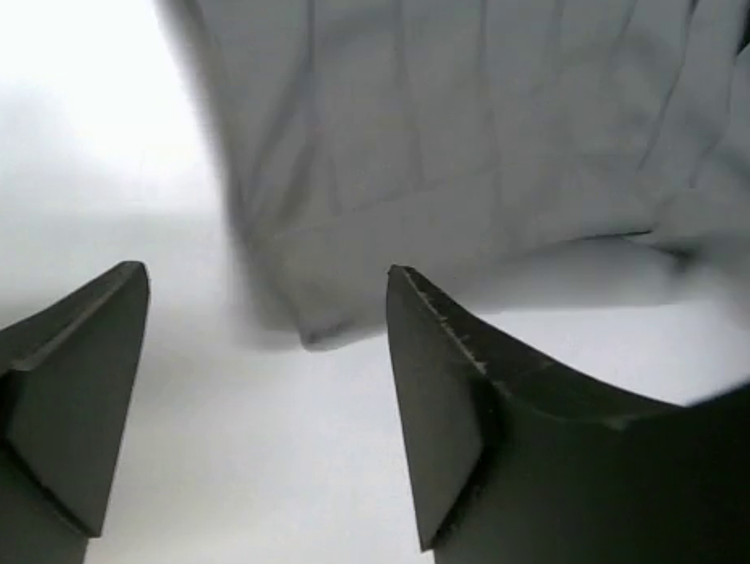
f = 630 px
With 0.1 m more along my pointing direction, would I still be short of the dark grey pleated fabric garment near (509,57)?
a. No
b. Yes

b

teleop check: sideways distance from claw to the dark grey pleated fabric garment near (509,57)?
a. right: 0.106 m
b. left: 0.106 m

a

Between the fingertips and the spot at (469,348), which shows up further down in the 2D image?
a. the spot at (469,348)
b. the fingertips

a

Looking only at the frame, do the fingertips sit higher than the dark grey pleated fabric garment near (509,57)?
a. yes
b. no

b

